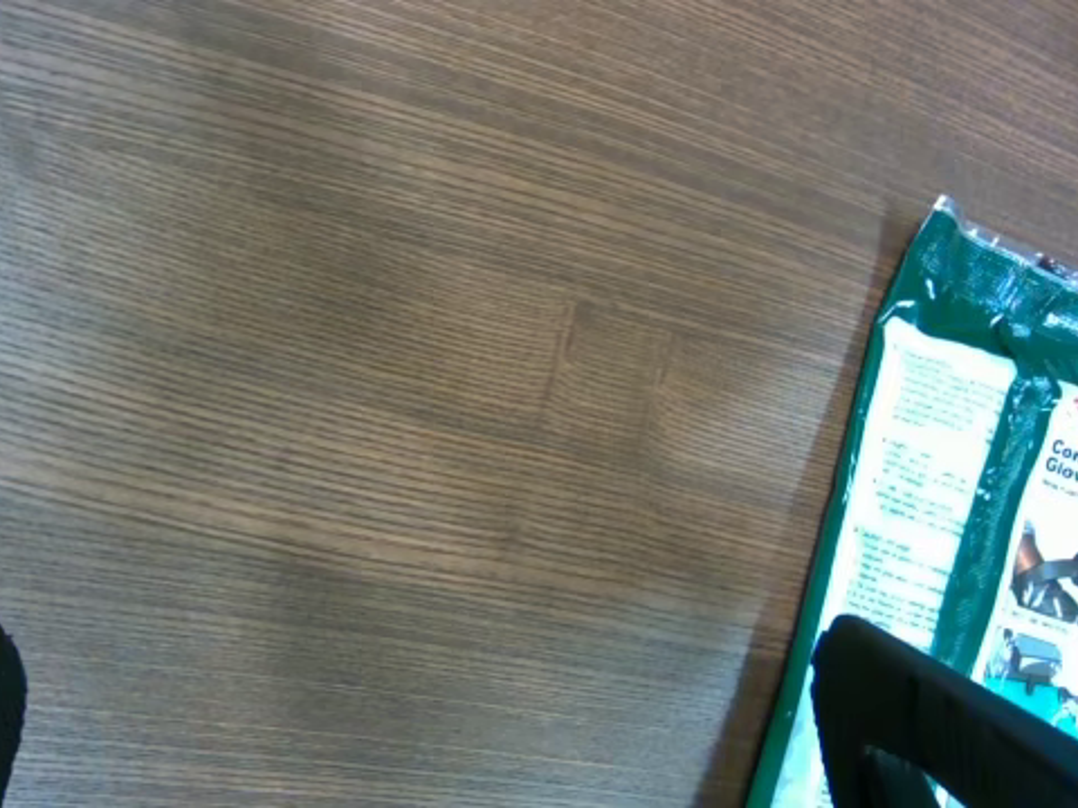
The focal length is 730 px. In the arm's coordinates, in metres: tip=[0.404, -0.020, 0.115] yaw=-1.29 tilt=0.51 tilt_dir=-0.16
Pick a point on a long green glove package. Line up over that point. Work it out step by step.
Long green glove package: pixel (996, 470)
Spot straight below the gripper: (330, 516)
Gap right in the picture ≈ 0.240 m
Gap up in the picture ≈ 0.013 m
Picture right, in the arm's axes = (cos(yaw), sin(yaw)) = (cos(-1.29), sin(-1.29)) = (0.277, -0.961)
Picture up, in the arm's axes = (-sin(yaw), cos(yaw)) = (0.961, 0.277)
Move = gap right × picture right + gap up × picture up = 0.240 × (0.277, -0.961) + 0.013 × (0.961, 0.277) = (0.079, -0.227) m
Goal = tip + move = (0.404, -0.020) + (0.079, -0.227) = (0.483, -0.247) m
Distance to move = √(0.079² + (-0.227)²) = 0.240 m
Lined up to begin with (within 0.02 m)? 0.240 ≥ 0.02, so no
